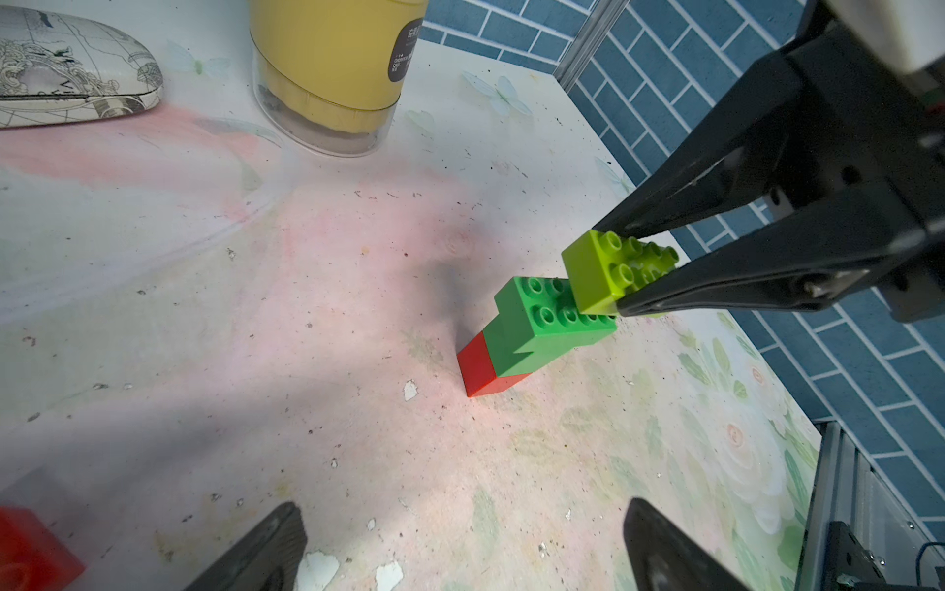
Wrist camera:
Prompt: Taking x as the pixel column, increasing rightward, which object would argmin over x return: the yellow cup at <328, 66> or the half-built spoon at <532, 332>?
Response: the yellow cup

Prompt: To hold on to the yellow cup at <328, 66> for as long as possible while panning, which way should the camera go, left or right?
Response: left

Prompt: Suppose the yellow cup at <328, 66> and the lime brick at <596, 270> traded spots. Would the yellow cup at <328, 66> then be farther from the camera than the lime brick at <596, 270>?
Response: no

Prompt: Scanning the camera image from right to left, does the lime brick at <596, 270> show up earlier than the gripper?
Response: yes

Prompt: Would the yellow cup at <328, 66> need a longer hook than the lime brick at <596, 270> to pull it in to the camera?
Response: yes

